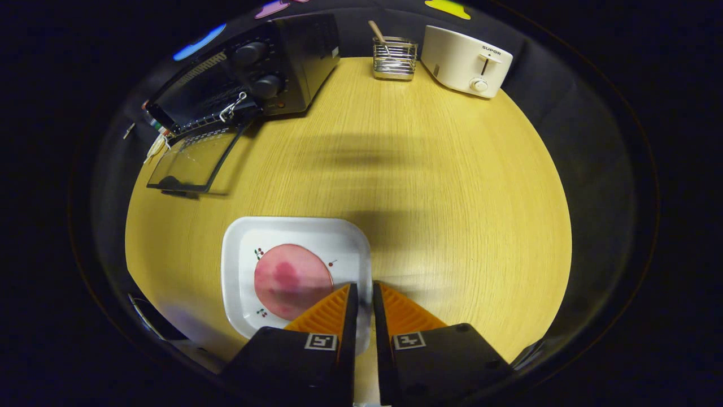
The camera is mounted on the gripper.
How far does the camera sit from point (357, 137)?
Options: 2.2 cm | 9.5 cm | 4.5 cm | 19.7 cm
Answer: 19.7 cm
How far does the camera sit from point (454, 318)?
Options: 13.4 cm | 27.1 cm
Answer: 13.4 cm
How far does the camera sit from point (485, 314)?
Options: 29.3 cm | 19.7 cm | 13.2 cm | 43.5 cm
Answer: 13.2 cm
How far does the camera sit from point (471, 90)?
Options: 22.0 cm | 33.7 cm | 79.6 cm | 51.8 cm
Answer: 22.0 cm
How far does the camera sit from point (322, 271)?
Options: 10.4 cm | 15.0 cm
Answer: 15.0 cm
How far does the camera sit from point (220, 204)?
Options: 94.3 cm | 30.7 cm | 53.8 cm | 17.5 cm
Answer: 17.5 cm
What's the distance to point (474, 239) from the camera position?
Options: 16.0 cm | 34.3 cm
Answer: 16.0 cm
